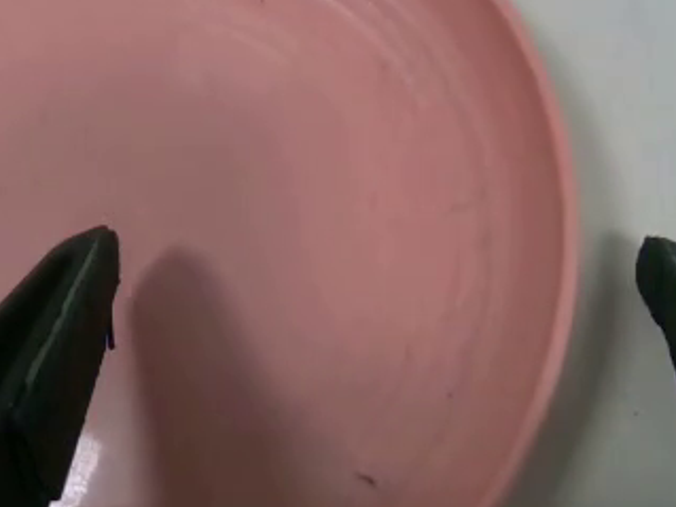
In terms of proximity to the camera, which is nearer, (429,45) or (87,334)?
(87,334)

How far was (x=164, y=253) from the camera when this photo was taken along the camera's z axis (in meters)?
0.145

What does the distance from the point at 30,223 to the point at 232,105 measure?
0.167ft

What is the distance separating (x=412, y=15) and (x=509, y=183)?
0.145ft

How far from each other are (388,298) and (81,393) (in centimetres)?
6.2

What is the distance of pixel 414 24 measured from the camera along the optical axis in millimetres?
155

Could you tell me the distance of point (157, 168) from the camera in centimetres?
15.2

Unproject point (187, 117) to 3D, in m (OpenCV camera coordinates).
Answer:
(-0.034, -0.031, 0.156)

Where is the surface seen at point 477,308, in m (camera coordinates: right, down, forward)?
(0.028, 0.011, 0.138)

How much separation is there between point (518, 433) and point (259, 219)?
0.220ft

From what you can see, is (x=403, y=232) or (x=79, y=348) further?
(x=403, y=232)

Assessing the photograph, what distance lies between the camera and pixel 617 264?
14.1 cm

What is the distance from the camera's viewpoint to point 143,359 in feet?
0.452

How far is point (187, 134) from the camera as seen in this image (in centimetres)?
15.5

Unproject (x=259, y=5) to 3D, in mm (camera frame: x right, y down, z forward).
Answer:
(-19, -59, 166)

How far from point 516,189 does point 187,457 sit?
0.084m

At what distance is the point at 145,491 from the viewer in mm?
130

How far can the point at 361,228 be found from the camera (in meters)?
0.145

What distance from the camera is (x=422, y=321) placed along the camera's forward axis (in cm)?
13.7

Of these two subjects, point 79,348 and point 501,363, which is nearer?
point 79,348

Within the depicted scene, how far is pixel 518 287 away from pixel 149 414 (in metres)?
0.077
